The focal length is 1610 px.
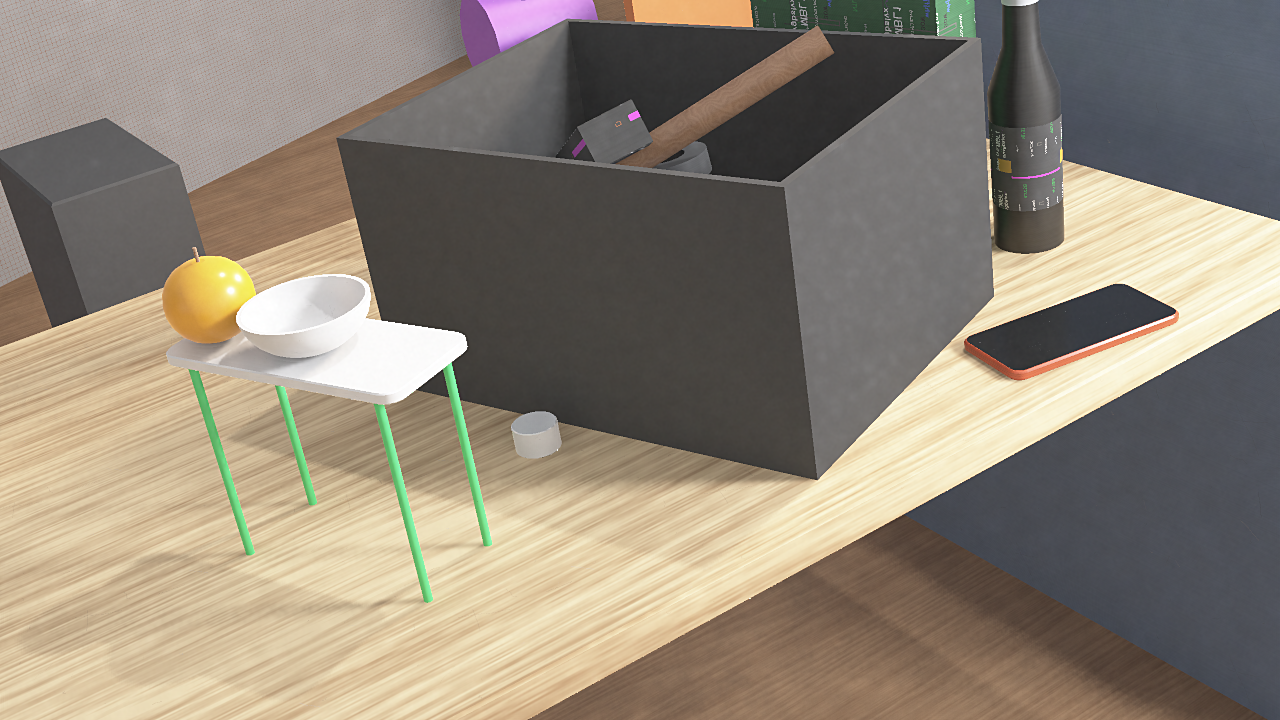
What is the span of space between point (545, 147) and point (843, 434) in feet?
1.478

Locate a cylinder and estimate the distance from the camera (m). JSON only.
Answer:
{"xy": [536, 434], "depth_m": 1.194}

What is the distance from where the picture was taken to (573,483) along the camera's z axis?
116.4 cm

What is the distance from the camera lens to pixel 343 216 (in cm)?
355.4

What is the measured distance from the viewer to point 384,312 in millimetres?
1308

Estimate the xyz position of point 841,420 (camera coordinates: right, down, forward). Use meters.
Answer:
(0.142, 0.043, 1.136)

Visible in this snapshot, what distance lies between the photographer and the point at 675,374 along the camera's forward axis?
1.152 metres

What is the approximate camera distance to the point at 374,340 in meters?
1.044

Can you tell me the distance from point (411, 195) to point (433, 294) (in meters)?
0.084

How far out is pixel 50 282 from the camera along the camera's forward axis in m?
2.602

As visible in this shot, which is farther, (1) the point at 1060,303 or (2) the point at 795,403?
(1) the point at 1060,303

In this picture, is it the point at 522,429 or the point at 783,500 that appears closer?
the point at 783,500

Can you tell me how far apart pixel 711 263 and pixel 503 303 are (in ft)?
0.675

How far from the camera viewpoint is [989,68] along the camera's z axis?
1.745 meters

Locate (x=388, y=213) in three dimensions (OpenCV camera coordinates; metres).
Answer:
(-0.195, -0.114, 1.249)

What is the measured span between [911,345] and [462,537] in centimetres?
36.5

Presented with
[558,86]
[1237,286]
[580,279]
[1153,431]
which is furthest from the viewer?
[1153,431]

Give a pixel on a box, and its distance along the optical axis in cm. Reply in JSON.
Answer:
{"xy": [608, 137], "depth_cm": 123.5}

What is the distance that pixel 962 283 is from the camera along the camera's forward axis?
1.271 metres
